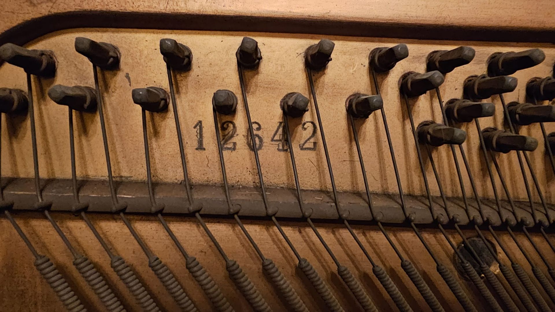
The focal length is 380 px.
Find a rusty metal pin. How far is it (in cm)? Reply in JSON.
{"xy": [507, 140], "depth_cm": 14.0}
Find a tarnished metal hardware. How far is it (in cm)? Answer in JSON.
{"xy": [513, 61], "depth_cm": 14.0}
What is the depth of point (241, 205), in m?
0.14
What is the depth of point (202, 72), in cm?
14.0
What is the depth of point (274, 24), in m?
0.14
